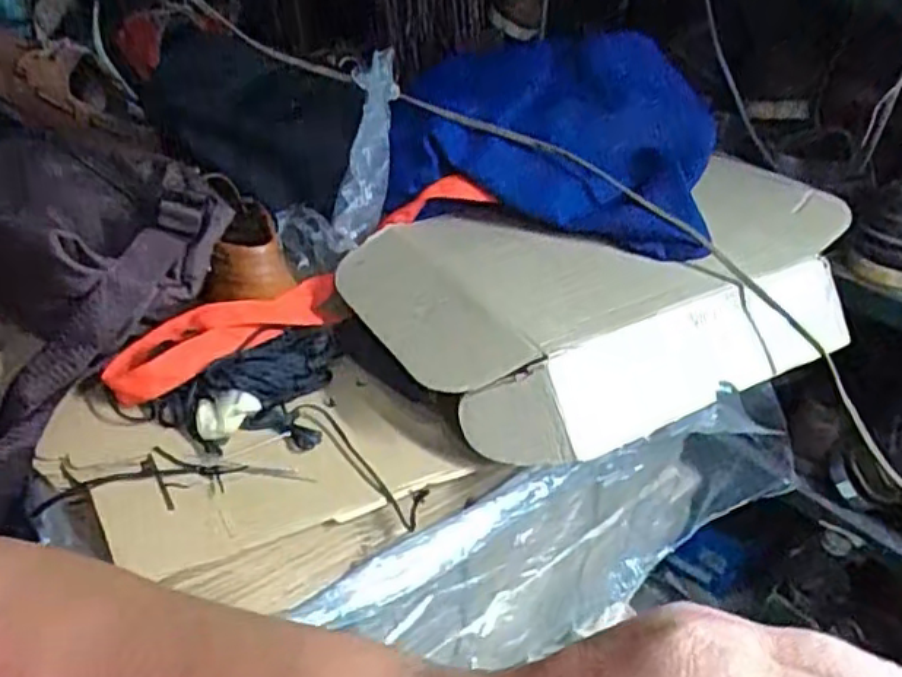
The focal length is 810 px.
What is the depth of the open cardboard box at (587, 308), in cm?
59.9
